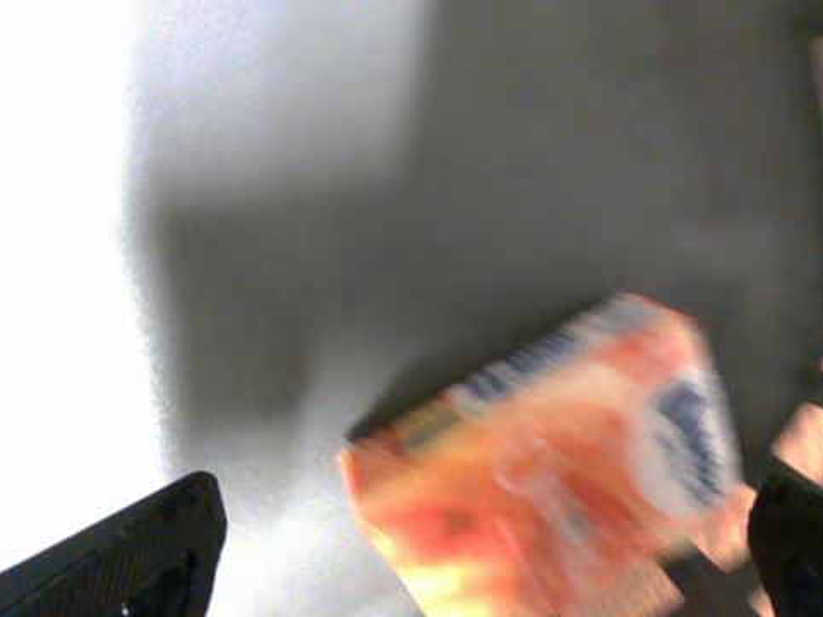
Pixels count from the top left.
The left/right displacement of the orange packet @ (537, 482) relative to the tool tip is 1.1 centimetres right.
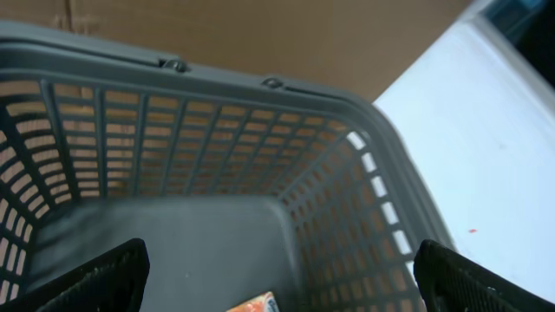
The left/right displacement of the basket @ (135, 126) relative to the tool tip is 14.8 centimetres left.
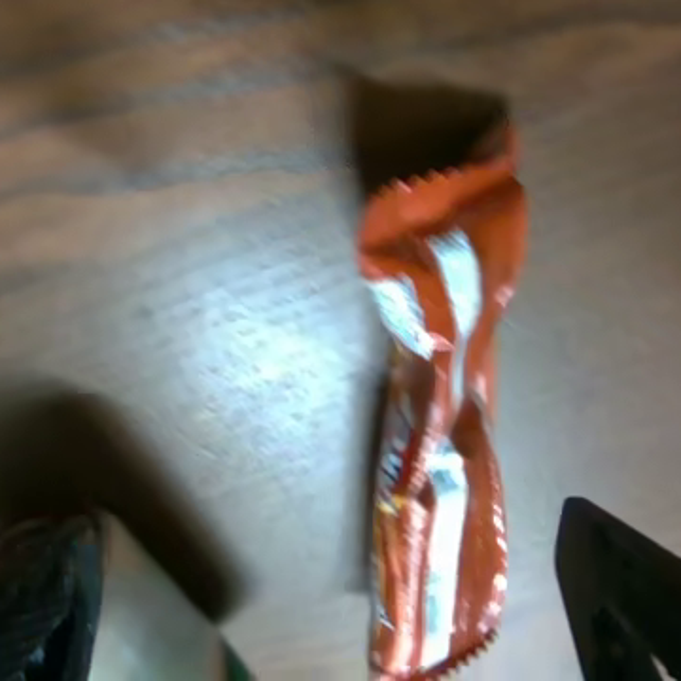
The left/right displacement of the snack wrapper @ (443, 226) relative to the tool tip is 2.7 centimetres right.
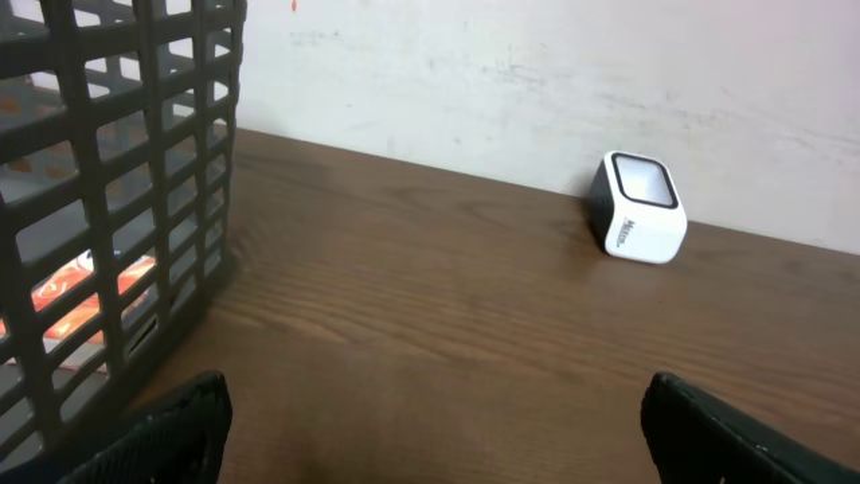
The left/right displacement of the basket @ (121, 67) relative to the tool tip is 21.4 centimetres left.
